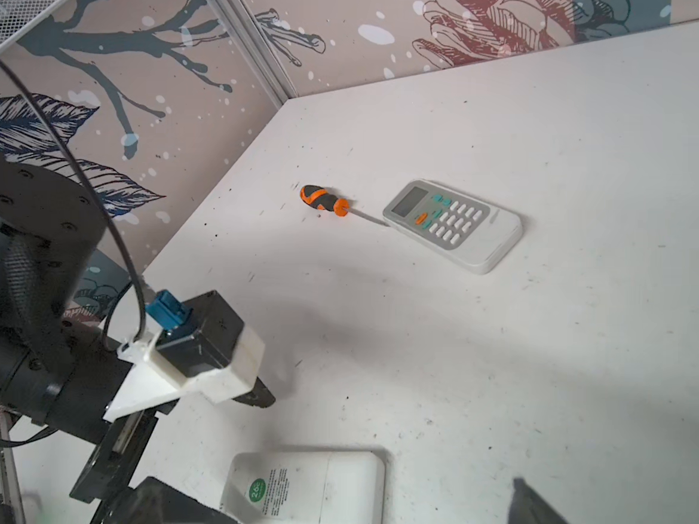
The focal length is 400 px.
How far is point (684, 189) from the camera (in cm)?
27.6
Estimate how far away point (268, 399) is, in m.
0.33
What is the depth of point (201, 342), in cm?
19.7
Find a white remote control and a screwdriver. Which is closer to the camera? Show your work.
White remote control: at (463, 227), depth ≈ 33.7 cm
Screwdriver: at (319, 198), depth ≈ 48.1 cm
Depths: 33.7 < 48.1
Answer: white remote control
